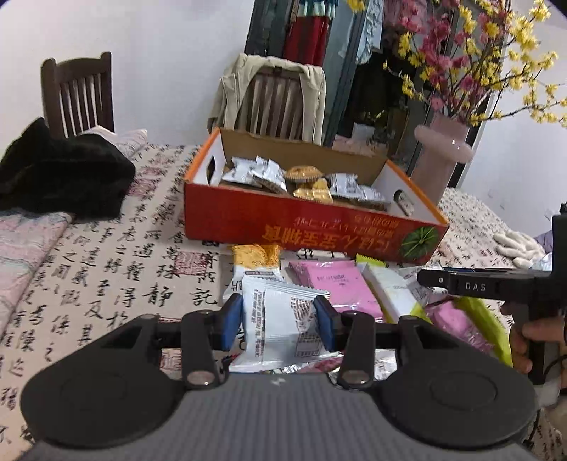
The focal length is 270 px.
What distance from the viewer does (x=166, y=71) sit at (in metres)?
1.317

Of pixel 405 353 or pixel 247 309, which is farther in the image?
pixel 247 309

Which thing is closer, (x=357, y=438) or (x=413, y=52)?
(x=357, y=438)

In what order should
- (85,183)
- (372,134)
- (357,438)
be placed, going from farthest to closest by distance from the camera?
(372,134), (85,183), (357,438)

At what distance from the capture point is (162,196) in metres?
0.344

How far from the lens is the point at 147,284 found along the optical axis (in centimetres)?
22.4

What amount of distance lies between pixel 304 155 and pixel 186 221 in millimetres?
269

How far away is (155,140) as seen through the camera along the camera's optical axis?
5.116ft

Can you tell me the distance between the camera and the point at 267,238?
0.289 meters

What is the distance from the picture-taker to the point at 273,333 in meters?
0.125

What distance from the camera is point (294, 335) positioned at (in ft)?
0.412

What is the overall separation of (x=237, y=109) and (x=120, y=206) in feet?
3.233

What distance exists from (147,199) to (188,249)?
117mm

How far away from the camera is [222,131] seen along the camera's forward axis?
0.423 meters

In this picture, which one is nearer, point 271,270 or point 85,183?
point 271,270

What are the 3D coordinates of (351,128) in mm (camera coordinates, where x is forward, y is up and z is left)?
(3369, 1483, -998)

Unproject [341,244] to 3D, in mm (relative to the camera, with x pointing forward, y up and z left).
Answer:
(302, -10, -72)

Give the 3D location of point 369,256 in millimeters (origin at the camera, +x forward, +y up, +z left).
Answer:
(317, -26, -111)

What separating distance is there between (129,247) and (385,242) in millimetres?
294

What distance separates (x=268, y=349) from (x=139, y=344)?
0.071 metres

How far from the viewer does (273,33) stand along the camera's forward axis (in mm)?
1372

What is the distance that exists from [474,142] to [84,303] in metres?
3.031

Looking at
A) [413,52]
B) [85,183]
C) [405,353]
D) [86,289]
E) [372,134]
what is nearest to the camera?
[405,353]
